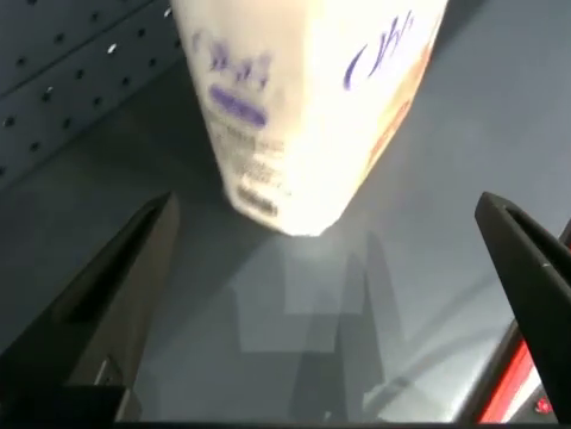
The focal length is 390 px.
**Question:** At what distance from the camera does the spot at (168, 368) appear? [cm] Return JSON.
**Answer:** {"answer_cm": 21.1}

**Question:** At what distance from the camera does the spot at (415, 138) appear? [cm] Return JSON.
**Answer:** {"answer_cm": 27.0}

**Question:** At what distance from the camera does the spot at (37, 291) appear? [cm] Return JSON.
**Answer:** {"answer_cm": 24.0}

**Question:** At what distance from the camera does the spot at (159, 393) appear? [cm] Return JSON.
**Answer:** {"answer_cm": 20.6}

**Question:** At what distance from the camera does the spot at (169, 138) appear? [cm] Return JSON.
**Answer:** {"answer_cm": 28.3}

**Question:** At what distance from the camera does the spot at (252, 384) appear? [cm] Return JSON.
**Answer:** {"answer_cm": 20.4}

